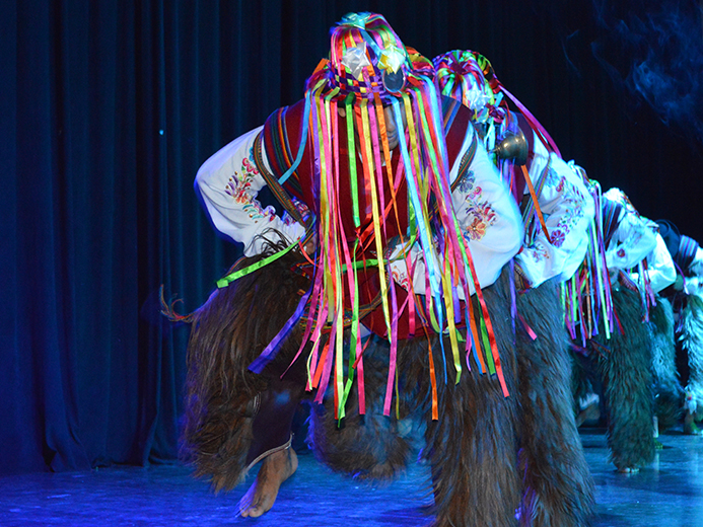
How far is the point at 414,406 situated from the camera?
174 centimetres

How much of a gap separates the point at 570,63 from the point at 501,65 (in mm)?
598

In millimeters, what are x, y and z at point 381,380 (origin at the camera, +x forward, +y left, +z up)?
(1857, -66, -253)

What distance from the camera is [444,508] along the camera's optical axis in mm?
1649

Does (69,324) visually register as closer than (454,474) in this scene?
No

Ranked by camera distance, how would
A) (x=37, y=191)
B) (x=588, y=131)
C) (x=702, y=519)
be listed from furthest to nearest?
(x=588, y=131) > (x=37, y=191) > (x=702, y=519)

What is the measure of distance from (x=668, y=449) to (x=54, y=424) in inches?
104

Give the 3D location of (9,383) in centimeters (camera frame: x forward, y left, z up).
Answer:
(336, 130, -46)

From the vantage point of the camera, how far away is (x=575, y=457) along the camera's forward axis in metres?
1.87

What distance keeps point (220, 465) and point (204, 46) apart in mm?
2576

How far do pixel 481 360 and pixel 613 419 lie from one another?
5.55 ft

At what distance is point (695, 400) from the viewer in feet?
14.6

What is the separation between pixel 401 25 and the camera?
4.75m

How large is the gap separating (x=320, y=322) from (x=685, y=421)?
355cm

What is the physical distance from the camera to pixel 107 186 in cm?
363

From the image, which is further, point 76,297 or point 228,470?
point 76,297

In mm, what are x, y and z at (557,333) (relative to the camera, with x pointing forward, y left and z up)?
(1964, -475, -163)

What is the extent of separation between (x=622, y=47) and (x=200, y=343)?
4581 mm

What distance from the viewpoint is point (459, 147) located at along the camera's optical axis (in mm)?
1712

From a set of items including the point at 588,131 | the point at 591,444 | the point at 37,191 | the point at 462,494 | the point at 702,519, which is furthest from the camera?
the point at 588,131

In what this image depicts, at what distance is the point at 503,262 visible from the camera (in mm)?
1708

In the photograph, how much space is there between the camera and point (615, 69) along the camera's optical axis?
5.68 m

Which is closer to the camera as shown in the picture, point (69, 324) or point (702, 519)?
point (702, 519)
